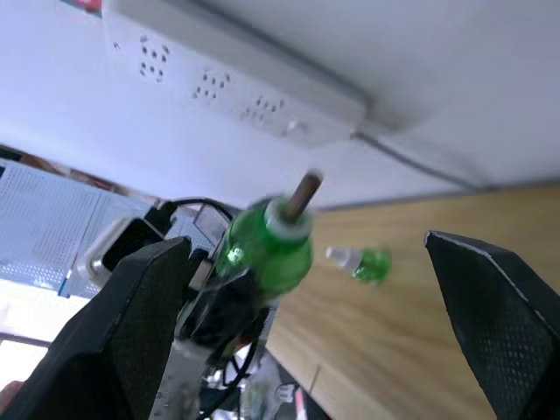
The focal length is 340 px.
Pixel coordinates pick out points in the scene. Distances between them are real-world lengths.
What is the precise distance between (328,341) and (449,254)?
47.8 centimetres

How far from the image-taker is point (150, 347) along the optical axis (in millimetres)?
73

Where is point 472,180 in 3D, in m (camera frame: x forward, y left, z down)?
(0.384, -0.220, -0.034)

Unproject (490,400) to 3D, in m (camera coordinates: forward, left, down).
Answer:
(0.074, -0.046, 0.041)

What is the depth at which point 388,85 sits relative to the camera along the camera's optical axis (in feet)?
0.903

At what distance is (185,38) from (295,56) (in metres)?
0.082

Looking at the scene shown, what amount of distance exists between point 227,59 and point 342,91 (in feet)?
0.292

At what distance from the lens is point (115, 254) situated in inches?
8.95

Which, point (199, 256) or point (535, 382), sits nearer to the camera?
point (535, 382)

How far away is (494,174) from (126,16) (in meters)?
0.366

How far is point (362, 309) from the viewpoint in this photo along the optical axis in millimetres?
476

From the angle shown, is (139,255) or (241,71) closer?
(139,255)

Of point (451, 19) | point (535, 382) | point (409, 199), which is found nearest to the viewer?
point (535, 382)

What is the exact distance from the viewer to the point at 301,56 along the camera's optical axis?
26.7 cm

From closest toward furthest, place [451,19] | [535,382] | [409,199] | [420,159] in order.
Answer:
[535,382] → [451,19] → [420,159] → [409,199]

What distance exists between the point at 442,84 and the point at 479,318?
22.9 cm

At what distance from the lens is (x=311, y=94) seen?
0.877 feet

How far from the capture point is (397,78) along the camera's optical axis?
265 mm

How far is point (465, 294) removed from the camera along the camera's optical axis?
83 mm

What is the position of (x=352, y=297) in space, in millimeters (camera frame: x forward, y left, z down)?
(514, -109, 130)

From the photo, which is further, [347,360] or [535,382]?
[347,360]

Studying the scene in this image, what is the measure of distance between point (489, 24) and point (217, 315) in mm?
231

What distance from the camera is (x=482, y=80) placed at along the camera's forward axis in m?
0.239
